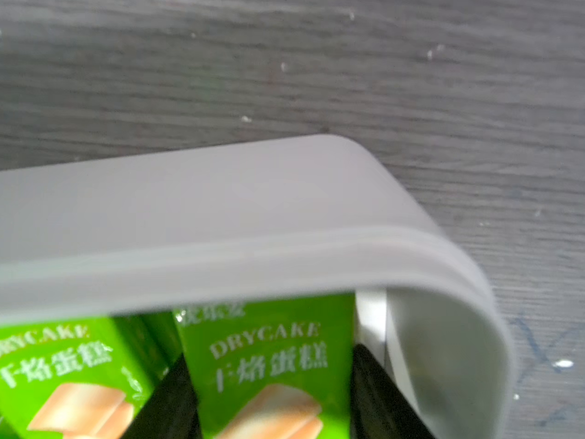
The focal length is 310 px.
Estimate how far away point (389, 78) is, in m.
0.086
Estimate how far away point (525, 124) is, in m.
0.090
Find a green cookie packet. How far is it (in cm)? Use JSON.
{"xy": [266, 389], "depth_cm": 7.2}
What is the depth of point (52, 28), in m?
0.080
